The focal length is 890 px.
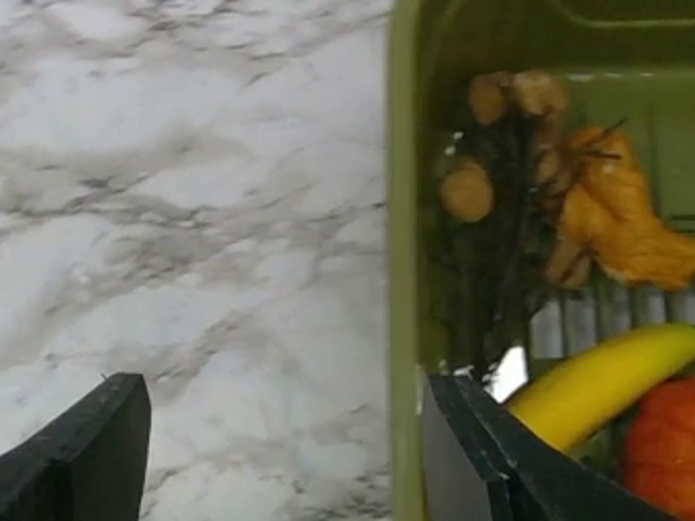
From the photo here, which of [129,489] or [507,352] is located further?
[507,352]

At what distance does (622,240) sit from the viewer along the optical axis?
38.9cm

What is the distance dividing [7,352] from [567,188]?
279mm

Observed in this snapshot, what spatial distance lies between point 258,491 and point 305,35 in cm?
23.4

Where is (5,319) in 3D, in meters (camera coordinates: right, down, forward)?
(-0.171, 0.030, 0.437)

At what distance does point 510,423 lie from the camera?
11.4cm

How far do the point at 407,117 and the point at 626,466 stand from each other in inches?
7.31

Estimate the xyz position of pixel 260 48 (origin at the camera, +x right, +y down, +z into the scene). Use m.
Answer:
(-0.046, -0.111, 0.466)

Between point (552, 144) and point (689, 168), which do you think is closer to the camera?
point (552, 144)

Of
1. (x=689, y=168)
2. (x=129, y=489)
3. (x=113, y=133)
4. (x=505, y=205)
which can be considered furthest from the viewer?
(x=113, y=133)

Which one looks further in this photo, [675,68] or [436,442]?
[675,68]

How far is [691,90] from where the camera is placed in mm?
427

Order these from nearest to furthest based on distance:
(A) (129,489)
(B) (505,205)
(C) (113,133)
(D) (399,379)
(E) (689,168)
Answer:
(A) (129,489) → (D) (399,379) → (B) (505,205) → (E) (689,168) → (C) (113,133)

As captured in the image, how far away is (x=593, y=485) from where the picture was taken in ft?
0.311

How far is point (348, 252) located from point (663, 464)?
0.576ft

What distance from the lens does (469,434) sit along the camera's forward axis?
112 millimetres

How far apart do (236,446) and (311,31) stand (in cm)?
21.7

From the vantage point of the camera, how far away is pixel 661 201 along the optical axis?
16.44 inches

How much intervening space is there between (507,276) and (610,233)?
50 millimetres

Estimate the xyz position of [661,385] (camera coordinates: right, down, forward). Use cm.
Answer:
(13.0, 5.2, 37.0)

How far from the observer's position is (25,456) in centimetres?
10.1

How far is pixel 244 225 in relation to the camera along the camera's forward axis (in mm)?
444

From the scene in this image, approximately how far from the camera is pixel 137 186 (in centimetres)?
45.1
